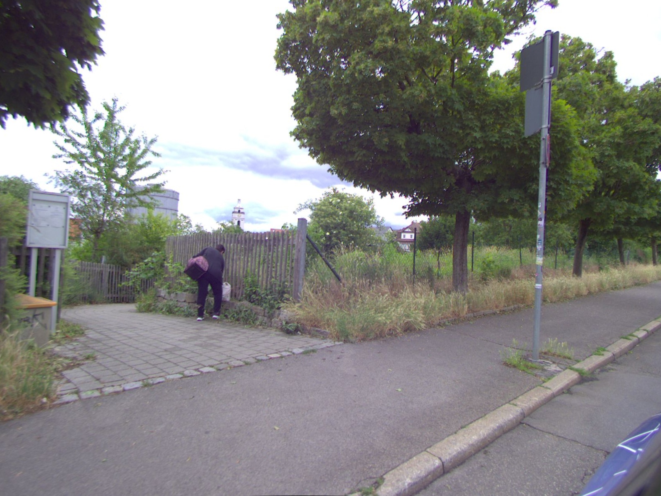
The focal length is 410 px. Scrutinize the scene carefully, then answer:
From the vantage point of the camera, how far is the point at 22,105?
306cm

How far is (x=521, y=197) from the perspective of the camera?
788 cm

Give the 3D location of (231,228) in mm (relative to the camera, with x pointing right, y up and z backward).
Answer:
(-5479, 1044, -22372)

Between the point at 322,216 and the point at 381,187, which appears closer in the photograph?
the point at 381,187

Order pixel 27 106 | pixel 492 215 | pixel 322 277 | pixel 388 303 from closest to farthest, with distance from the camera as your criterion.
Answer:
pixel 27 106 → pixel 388 303 → pixel 322 277 → pixel 492 215

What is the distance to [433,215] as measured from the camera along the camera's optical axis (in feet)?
36.5

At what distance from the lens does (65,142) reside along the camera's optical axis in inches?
554

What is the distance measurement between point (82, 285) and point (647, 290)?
19175 mm

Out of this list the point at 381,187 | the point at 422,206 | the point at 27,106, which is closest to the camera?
the point at 27,106

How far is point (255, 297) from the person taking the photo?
724 cm

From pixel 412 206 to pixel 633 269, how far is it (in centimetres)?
1518

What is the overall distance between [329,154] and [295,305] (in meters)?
3.26

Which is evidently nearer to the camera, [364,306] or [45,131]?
[45,131]

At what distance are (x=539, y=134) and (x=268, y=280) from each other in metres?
5.06

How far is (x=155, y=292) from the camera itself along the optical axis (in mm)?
10233

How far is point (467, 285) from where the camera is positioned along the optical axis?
10.6m

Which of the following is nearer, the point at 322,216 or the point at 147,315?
the point at 147,315

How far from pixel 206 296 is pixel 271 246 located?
1470 millimetres

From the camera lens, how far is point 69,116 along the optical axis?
142 inches

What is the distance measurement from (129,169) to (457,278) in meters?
10.8

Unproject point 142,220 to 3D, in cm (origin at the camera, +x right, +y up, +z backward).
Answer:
(-783, 109, -1657)

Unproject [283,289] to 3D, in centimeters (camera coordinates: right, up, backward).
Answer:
(-78, -66, -678)

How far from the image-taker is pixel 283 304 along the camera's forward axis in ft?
21.4
